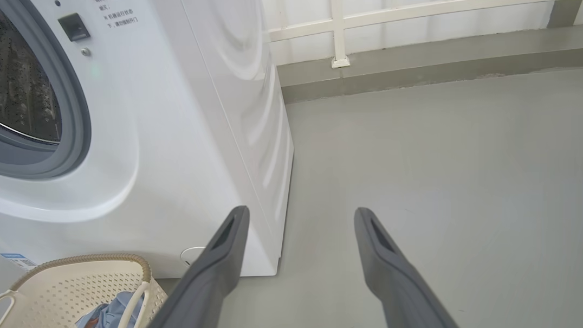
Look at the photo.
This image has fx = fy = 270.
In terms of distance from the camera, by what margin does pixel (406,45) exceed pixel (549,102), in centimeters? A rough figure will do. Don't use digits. Thirty-six centimetres.
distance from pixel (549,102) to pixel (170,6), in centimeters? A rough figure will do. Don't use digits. Ninety-seven centimetres.
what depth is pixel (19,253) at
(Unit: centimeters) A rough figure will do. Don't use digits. Fifty-one centimetres.
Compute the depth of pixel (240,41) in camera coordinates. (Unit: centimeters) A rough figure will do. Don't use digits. Forty centimetres.
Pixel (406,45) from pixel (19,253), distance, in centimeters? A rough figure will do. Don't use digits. One hundred thirty-three centimetres.
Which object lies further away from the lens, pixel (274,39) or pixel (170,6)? Pixel (274,39).
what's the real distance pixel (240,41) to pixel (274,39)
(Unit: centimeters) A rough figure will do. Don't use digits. Sixty-three centimetres.
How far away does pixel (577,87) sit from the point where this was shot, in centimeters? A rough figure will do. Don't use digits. Seventy-five centimetres.
